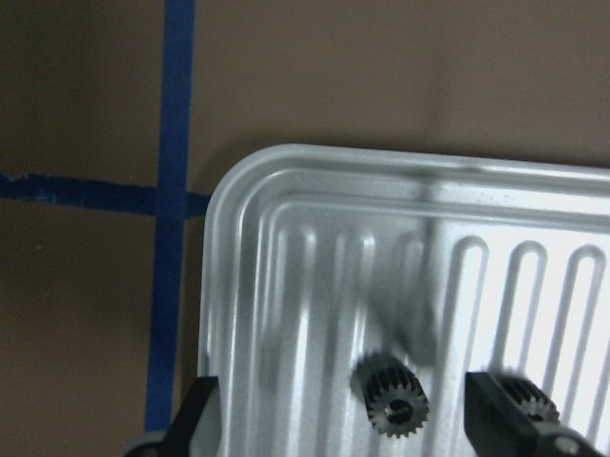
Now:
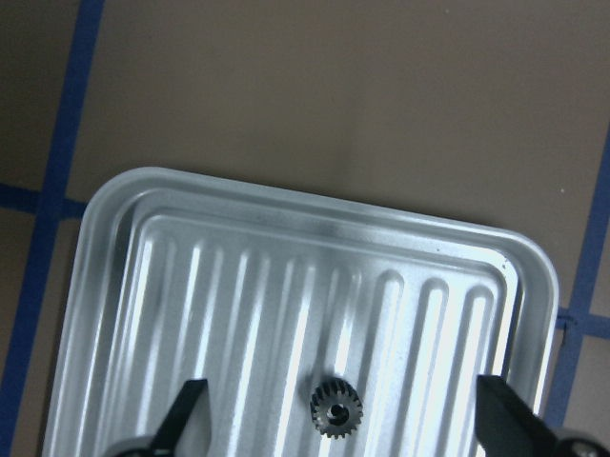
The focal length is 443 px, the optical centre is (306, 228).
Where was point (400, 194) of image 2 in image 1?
[595, 148]
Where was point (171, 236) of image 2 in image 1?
[307, 228]
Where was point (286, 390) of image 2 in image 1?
[456, 396]
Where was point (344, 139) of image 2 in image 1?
[520, 82]
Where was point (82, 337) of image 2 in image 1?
[217, 353]
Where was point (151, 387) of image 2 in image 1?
[299, 402]
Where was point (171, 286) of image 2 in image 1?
[312, 287]
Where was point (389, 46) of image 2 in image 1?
out of view
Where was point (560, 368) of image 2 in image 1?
out of view
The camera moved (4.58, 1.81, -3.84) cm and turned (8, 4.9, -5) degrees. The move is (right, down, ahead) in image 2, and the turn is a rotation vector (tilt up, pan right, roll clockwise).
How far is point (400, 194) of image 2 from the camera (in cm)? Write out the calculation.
In image 1: (595, 148)
Lens distortion: small
With the camera's turn undone = (595, 148) rotated by (-8, -4.9, 5) degrees = (544, 235)
Parallax in x = 544 − 400 = 144 px
Pixels from centre = 544 − 306 = 238 px
Depth = (focal length × move right − pixels from centre × move ahead) ÷ parallax = (443 × 4.58 − 238 × (-3.84)) ÷ 144 = (2028.94 − (-913.92)) ÷ 144 = 2942.86 ÷ 144 = 20.4 cm
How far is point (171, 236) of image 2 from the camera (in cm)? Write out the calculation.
In image 1: (307, 228)
Lens distortion: small
With the camera's turn undone = (307, 228) rotated by (-8, -4.9, 5) degrees = (266, 289)
Parallax in x = 266 − 171 = 95 px
Pixels from centre = 266 − 306 = -40 px
Depth = (focal length × move right − pixels from centre × move ahead) ÷ parallax = (443 × 4.58 − (-40) × (-3.84)) ÷ 95 = (2028.94 − 153.6) ÷ 95 = 1875.34 ÷ 95 = 19.7 cm
